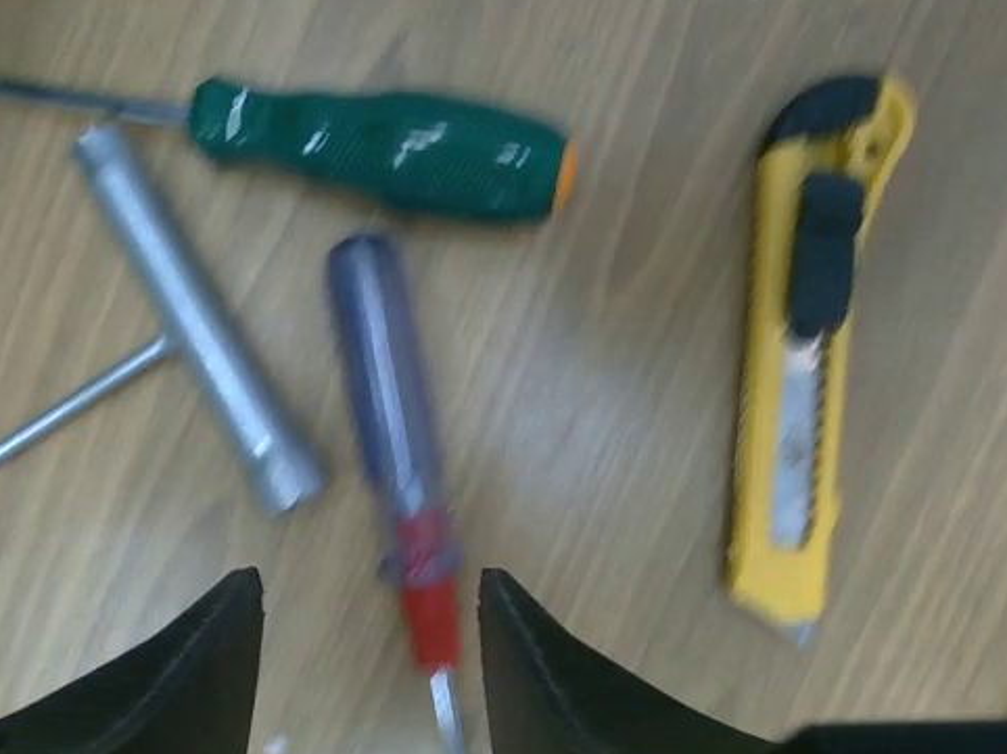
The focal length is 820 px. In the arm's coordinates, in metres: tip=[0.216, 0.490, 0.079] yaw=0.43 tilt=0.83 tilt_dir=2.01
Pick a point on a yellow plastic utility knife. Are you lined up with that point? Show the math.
Yellow plastic utility knife: pixel (836, 143)
Spot straight below the gripper: (379, 555)
Gap right in the picture ≈ 0.108 m
Gap up in the picture ≈ 0.096 m
Picture right, in the arm's axes = (cos(yaw), sin(yaw)) = (cos(0.43), sin(0.43)) = (0.909, 0.417)
Picture up, in the arm's axes = (-sin(yaw), cos(yaw)) = (-0.417, 0.909)
Move = gap right × picture right + gap up × picture up = 0.108 × (0.909, 0.417) + 0.096 × (-0.417, 0.909) = (0.058, 0.132) m
Target = tip + move = (0.216, 0.490) + (0.058, 0.132) = (0.274, 0.622) m
Length of the move = √(0.058² + 0.132²) = 0.144 m
Lined up (within 0.02 m)? 0.144 ≥ 0.02, so no
